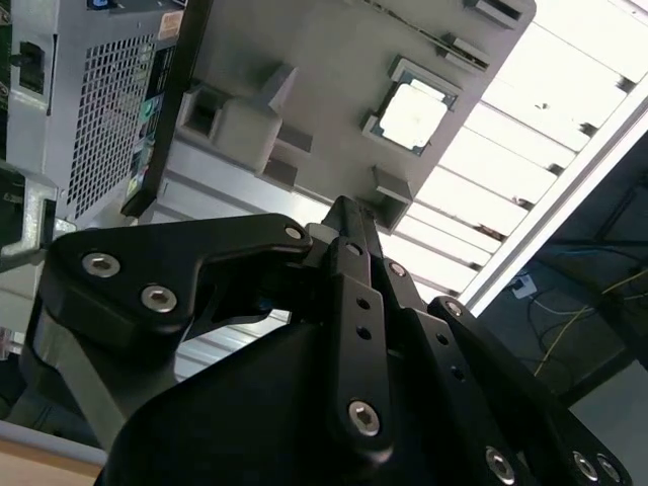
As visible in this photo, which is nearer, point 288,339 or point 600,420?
point 288,339

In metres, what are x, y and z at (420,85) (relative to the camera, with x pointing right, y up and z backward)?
(0.075, 0.119, -0.305)

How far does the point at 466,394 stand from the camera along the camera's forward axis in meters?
0.08

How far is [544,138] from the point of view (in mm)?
342

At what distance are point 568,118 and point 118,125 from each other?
1.141 ft

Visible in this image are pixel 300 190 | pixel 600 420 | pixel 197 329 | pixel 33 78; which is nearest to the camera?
pixel 197 329

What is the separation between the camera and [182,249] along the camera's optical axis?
8.6 centimetres

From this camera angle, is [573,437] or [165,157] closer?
[573,437]

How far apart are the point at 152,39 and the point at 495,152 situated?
28.2 cm

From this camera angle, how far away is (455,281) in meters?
0.42

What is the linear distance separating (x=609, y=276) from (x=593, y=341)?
32.4 centimetres

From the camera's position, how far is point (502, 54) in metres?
0.30

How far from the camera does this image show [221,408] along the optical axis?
0.06m

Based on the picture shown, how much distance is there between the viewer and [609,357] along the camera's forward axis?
1.58 metres

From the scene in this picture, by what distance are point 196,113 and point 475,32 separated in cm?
22.0

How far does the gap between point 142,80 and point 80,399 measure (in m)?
0.25

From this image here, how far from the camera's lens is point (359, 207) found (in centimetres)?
16.5

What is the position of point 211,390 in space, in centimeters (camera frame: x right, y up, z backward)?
(-1.8, -2.4, -6.4)

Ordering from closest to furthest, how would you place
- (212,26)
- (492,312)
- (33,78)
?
(33,78), (212,26), (492,312)

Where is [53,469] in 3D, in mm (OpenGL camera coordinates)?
(-568, -481, -836)

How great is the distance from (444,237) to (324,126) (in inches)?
6.44

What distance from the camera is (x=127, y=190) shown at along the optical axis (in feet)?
1.07

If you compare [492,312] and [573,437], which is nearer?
[573,437]
